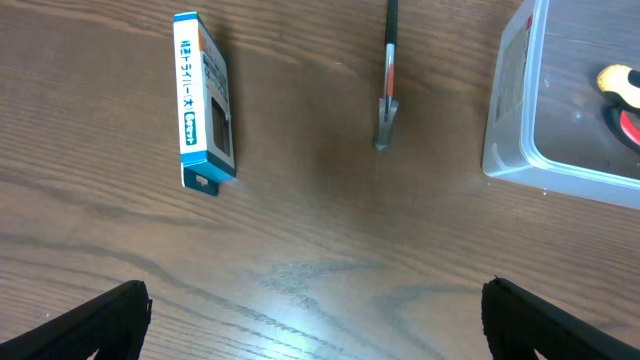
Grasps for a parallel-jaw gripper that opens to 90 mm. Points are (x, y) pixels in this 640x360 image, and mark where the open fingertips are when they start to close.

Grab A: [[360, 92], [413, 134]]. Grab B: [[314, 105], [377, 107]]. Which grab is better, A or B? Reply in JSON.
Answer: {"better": "A", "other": "finger_hits_object"}

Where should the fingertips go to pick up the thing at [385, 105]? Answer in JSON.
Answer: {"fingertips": [[371, 90], [404, 90]]}

